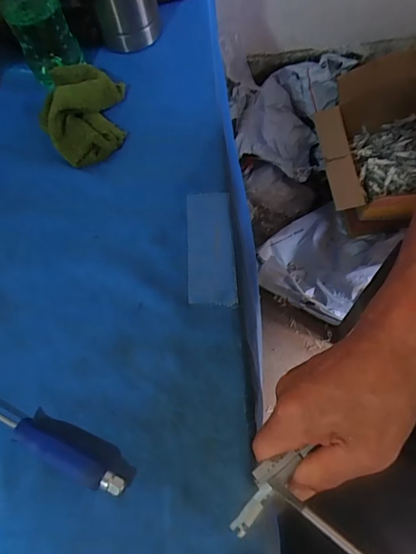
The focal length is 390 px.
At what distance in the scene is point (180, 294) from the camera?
0.334 metres

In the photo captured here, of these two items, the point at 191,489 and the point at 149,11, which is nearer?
the point at 191,489

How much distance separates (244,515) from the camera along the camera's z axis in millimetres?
249

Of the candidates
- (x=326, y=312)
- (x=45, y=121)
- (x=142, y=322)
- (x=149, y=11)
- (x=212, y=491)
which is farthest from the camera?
(x=326, y=312)

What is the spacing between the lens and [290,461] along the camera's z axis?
10.27 inches

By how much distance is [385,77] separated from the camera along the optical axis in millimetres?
891

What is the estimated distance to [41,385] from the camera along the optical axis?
311 millimetres

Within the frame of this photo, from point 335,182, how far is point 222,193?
670mm

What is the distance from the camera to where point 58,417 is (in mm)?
299

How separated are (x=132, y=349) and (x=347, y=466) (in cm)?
17.5

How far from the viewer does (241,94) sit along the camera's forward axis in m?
0.919

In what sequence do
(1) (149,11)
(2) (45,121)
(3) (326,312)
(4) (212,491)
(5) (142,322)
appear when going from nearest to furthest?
(4) (212,491), (5) (142,322), (2) (45,121), (1) (149,11), (3) (326,312)

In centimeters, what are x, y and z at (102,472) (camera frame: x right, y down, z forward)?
(-7.3, 13.6, 27.0)

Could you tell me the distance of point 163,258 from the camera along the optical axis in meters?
0.347

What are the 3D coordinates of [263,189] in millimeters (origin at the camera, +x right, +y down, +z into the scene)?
(143, -225, 998)

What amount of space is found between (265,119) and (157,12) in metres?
0.515

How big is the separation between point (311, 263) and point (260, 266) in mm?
128

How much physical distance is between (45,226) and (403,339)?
319mm

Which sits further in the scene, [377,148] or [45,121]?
[377,148]

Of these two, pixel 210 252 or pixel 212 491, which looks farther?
pixel 210 252

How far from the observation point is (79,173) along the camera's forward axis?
391 mm

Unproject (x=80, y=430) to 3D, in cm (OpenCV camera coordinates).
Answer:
(-9.6, 11.6, 29.3)

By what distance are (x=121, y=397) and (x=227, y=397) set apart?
0.081 m
